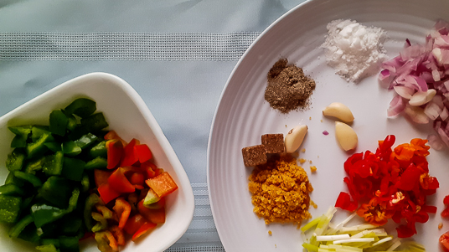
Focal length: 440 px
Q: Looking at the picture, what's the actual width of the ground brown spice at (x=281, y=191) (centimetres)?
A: 4.6 cm
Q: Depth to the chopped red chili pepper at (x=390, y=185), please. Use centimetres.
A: 31.2 cm
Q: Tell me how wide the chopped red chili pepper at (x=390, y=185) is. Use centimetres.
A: 6.9 cm
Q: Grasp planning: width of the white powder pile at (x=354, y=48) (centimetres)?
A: 4.6 cm
